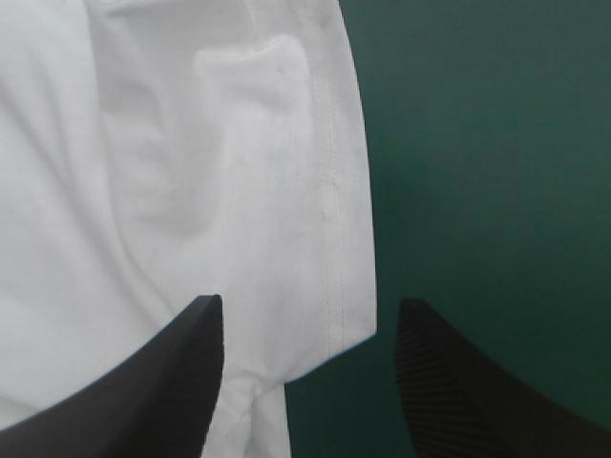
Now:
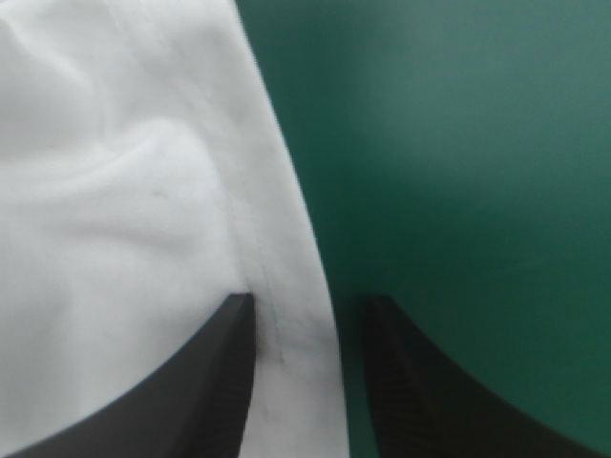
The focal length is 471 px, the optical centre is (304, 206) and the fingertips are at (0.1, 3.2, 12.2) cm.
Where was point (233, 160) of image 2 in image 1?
[318, 52]
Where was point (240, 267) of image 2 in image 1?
[314, 122]
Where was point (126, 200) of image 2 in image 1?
[263, 73]
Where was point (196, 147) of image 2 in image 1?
[299, 49]
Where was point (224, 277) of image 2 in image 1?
[306, 127]
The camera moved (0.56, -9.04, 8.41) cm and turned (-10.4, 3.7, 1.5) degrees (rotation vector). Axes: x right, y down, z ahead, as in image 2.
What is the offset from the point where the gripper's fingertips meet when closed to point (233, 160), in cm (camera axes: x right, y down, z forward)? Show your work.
Same point in image 1: (318, 52)
Lens distortion: small
With the camera's turn undone = (318, 52) rotated by (10.4, -3.7, -1.5) degrees = (282, -50)
Disparity in y = -50 - 160 = -210 px
Pixels from centre = -50 - 206 = -256 px
Depth = (focal length * move down - pixels from centre * move ahead) / disparity = (471 * (-9.04) - (-256) * 8.41) / (-210) = (-4257.84 - (-2152.96)) / (-210) = -2104.88 / (-210) = 10.0 cm
Right of the camera = (x - centre x) * depth / focal length = (233 - 304) * 10.0 / 471 = -1.5 cm
Down from the camera = (y - centre y) * depth / focal length = (160 - 206) * 10.0 / 471 = -1.0 cm
From the fingertips = (right, down, depth) - fingertips = (-1.5, -1.0, 10.0) - (0.1, 3.2, 12.2) = (-1.6, -4.2, -2.2) cm
Would the fingertips close on that exact spot? no
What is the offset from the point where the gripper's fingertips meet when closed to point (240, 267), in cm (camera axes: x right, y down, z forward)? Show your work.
Same point in image 1: (314, 122)
Lens distortion: small
With the camera's turn undone = (314, 122) rotated by (10.4, -3.7, -1.5) degrees = (280, 30)
Disparity in y = 30 - 267 = -237 px
Pixels from centre = 30 - 206 = -176 px
Depth = (focal length * move down - pixels from centre * move ahead) / disparity = (471 * (-9.04) - (-176) * 8.41) / (-237) = (-4257.84 - (-1480.16)) / (-237) = -2777.68 / (-237) = 11.7 cm
Right of the camera = (x - centre x) * depth / focal length = (240 - 304) * 11.7 / 471 = -1.6 cm
Down from the camera = (y - centre y) * depth / focal length = (267 - 206) * 11.7 / 471 = 1.5 cm
From the fingertips = (right, down, depth) - fingertips = (-1.6, 1.5, 11.7) - (0.1, 3.2, 12.2) = (-1.7, -1.7, -0.5) cm
Would the fingertips close on that exact spot? maybe
